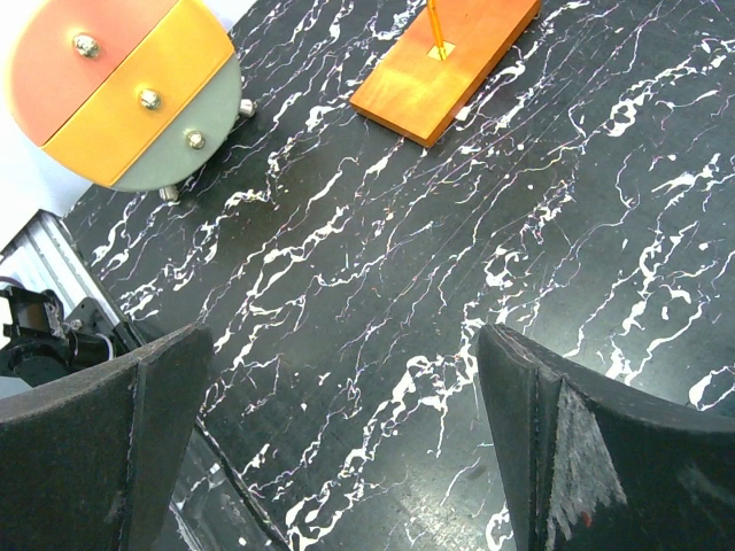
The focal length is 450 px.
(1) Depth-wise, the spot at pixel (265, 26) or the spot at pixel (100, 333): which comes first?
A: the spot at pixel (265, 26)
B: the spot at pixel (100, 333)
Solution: B
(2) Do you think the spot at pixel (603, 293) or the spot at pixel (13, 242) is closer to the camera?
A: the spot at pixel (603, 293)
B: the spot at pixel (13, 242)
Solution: A
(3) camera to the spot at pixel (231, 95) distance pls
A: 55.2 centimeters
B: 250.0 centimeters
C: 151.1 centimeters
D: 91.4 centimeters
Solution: A
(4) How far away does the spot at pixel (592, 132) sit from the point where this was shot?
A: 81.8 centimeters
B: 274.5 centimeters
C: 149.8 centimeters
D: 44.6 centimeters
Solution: D
